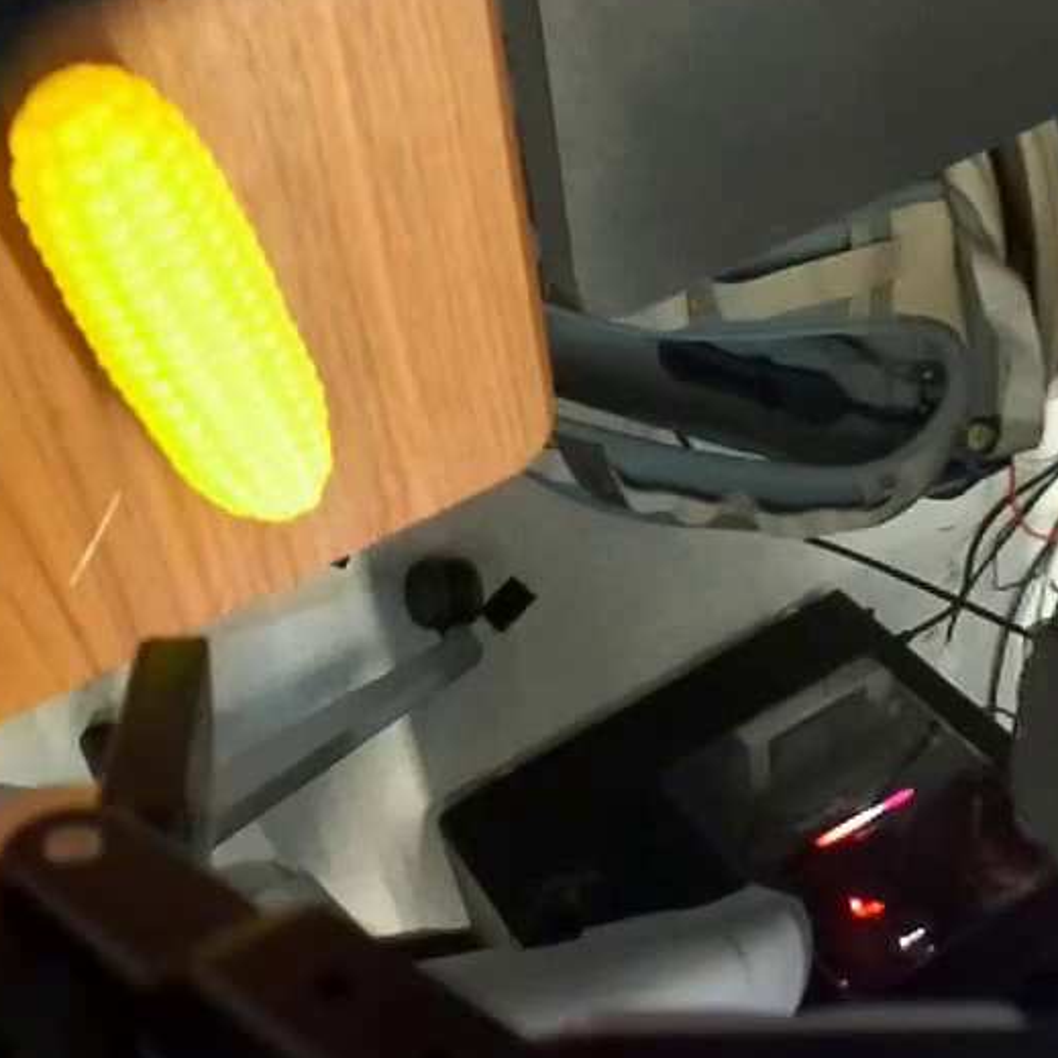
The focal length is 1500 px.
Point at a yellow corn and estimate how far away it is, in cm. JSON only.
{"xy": [131, 213], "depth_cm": 23.3}
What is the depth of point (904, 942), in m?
1.351
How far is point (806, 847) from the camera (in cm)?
145.2
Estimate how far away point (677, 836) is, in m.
1.490
